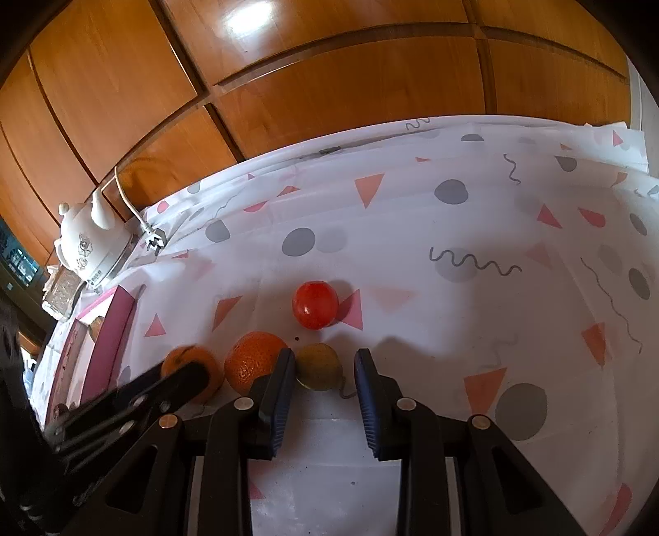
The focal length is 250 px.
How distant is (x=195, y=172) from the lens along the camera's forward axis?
0.365m

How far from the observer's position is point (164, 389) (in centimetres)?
10.3

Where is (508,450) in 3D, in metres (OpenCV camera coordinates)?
(0.055, 0.049, 0.049)

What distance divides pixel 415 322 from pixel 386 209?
4.13 inches

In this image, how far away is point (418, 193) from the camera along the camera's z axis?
19.1cm

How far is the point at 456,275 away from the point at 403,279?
3.6 cm

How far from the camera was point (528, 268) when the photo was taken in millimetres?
128

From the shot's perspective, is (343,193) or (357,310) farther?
(343,193)

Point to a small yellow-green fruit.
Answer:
(317,366)

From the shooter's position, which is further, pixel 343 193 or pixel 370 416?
pixel 343 193

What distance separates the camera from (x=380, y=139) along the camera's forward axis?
0.275 meters

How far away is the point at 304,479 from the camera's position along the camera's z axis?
100 mm

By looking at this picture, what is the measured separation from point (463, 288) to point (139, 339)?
0.284m

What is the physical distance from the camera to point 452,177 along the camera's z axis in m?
0.179

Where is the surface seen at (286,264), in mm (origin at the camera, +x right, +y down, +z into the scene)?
(-31, -19, 204)

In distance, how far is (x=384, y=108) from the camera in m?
0.265

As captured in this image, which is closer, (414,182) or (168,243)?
(414,182)

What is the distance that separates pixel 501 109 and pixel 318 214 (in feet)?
1.007

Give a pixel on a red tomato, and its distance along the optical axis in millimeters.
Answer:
(315, 304), 146 millimeters
